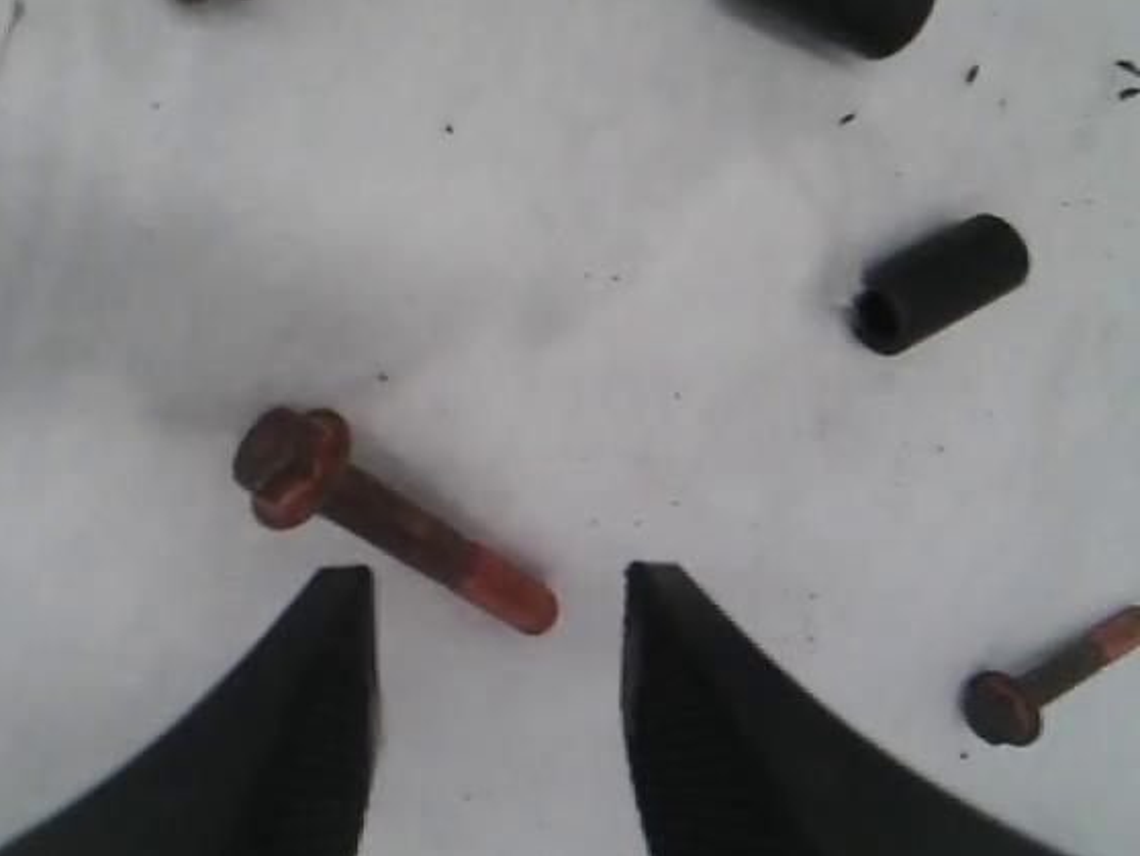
Input: Identify whichever of the black cylindrical sleeve at 936,284 and the rusty orange flanged bolt at 389,524 lies farther from the camera.
Output: The black cylindrical sleeve
Input: The black cylindrical sleeve at 936,284 width in mm?
Output: Roughly 19 mm
Input: Report the point-to-point distance between the rusty orange flanged bolt at 389,524 and the black cylindrical sleeve at 936,284. (in mm)
Output: Roughly 118 mm
